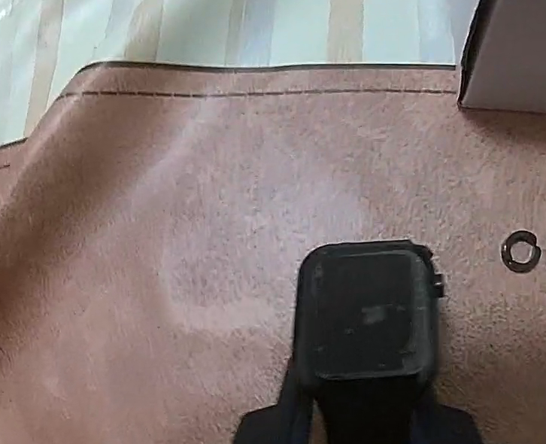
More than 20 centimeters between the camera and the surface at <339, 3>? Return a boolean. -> False
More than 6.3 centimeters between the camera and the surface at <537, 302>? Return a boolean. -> True
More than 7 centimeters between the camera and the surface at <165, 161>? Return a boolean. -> True
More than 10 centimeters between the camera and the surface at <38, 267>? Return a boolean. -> True
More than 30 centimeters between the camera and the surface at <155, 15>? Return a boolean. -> False
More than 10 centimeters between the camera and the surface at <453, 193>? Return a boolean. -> True
